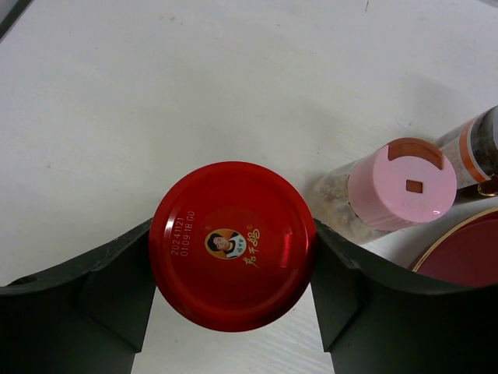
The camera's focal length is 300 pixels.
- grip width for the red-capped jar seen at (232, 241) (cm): 6.4
